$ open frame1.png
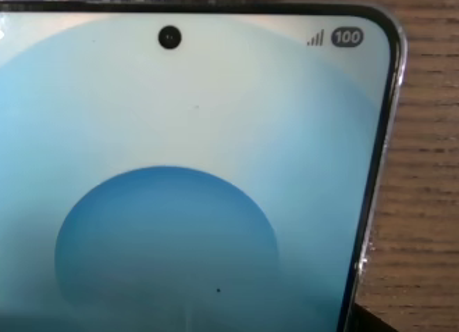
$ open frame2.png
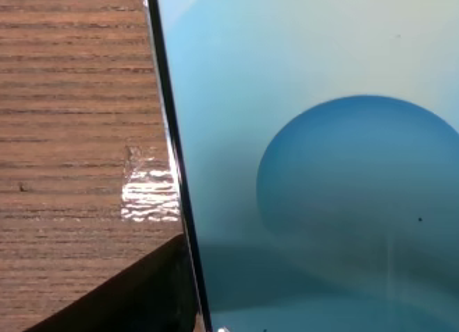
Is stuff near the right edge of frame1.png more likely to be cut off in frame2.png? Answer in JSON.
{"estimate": "yes"}

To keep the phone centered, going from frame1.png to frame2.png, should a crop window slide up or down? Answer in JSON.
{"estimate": "up"}

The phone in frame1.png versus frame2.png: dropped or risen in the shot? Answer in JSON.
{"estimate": "dropped"}

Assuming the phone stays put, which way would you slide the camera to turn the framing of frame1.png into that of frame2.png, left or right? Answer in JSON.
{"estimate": "left"}

